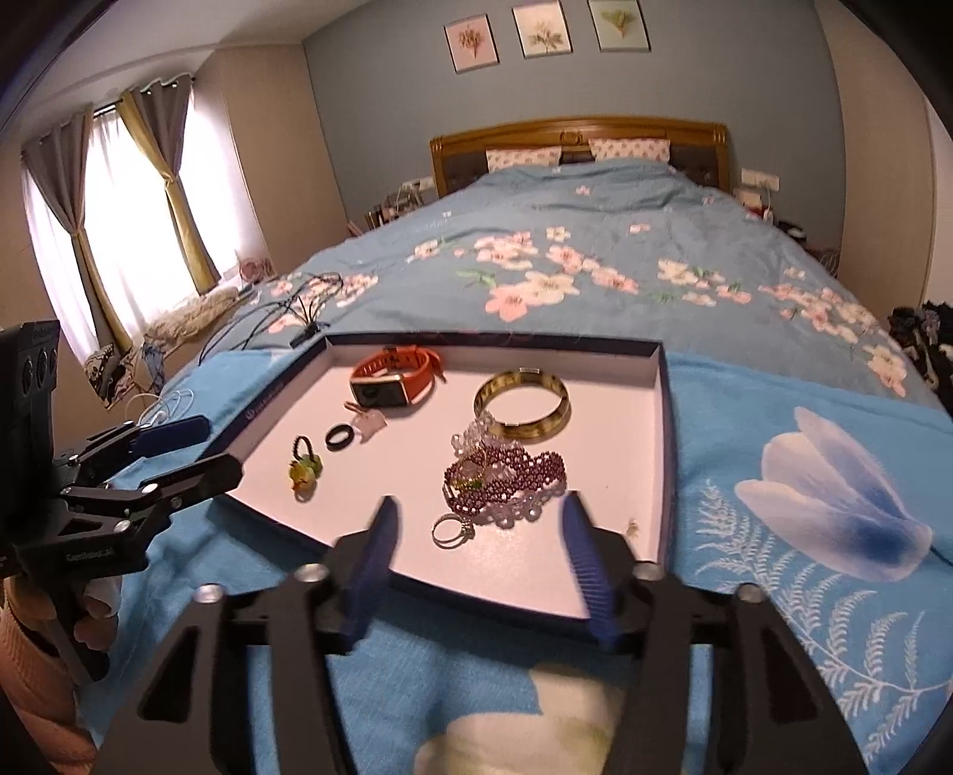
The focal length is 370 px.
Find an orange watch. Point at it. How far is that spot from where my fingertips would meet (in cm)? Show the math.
Where the fingertips would meet: at (481, 513), depth ≈ 12.9 cm
Orange watch: at (375, 386), depth ≈ 25.6 cm
Forward = object depth - fingertip depth = 25.6 - 12.9 = 12.7 cm
Right of the fingertips ≈ -7.5 cm
Down from the fingertips ≈ -5.6 cm
Total distance = sqrt(forward^2 + right^2 + down^2) = sqrt(12.7^2 + (-7.5)^2 + (-5.6)^2) = 15.8 cm
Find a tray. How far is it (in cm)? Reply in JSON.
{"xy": [617, 445], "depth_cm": 20.1}
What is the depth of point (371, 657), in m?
0.132
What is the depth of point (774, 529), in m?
0.133
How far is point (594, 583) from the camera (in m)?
0.079
